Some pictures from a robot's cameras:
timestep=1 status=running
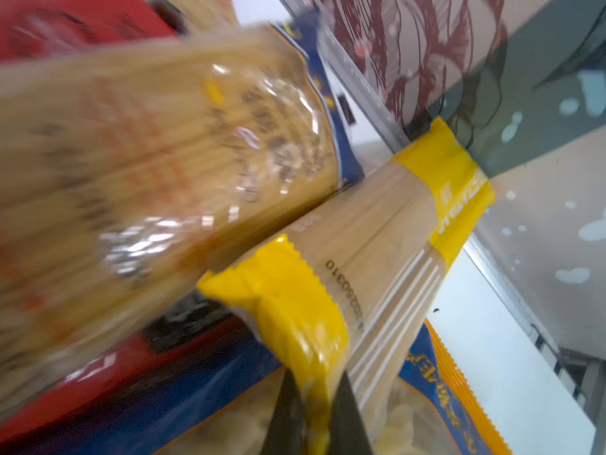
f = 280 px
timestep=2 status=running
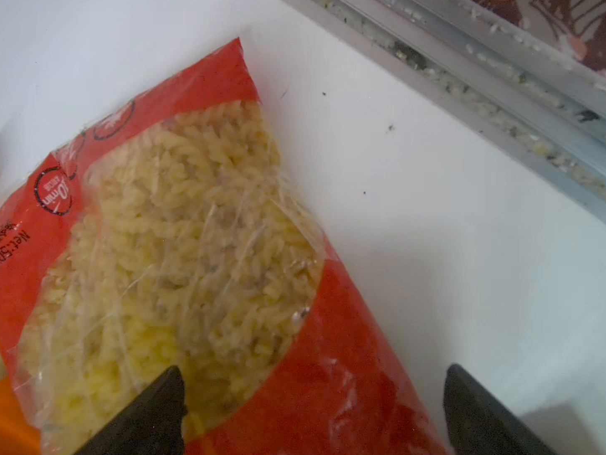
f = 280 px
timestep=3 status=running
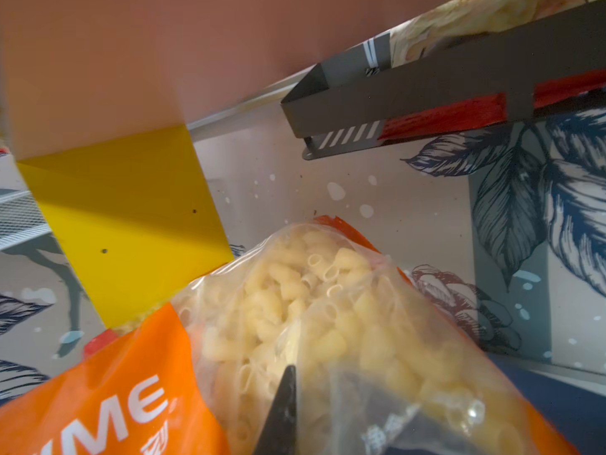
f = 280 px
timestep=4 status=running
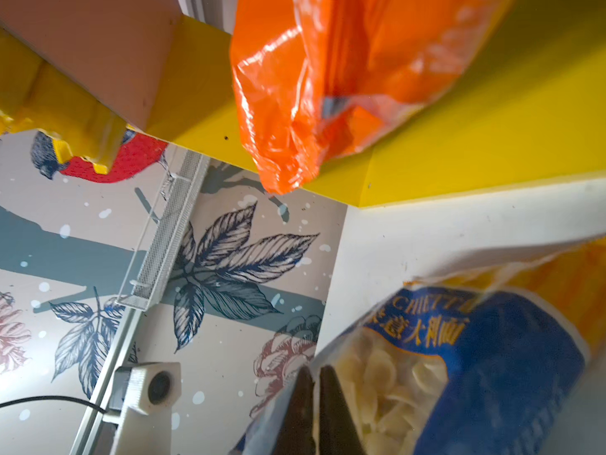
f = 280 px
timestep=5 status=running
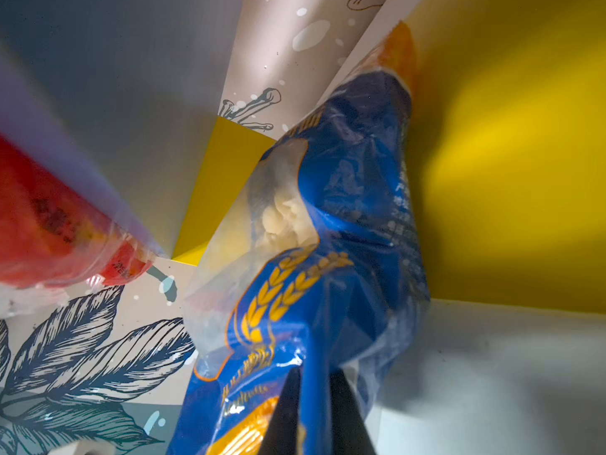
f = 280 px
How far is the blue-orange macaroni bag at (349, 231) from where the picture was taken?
0.117 m

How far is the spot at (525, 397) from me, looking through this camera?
0.092 m

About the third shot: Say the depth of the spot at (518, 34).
0.161 m

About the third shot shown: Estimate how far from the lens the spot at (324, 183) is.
0.488 m

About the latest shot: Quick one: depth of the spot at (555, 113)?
0.091 m

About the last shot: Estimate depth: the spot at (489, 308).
0.109 m

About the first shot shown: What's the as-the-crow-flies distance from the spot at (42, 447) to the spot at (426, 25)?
0.319 m

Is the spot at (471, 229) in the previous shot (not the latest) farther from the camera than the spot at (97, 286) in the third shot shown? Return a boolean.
False

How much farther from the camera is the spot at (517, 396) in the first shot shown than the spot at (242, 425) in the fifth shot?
0.104 m

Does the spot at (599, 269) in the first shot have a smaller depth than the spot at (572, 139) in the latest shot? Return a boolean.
False

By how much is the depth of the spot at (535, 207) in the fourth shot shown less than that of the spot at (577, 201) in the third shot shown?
0.123 m

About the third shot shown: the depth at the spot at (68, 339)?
0.498 m

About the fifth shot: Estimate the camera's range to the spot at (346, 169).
0.126 m

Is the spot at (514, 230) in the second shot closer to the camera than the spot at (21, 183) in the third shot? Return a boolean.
True

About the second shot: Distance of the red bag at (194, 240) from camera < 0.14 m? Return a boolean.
True

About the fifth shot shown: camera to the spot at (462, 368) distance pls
0.115 m

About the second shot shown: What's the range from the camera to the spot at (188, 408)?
0.101 m

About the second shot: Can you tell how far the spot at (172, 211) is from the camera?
0.113 m

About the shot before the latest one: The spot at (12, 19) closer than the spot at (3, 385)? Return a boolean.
True

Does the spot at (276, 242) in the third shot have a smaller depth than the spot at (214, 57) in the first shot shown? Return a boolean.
False

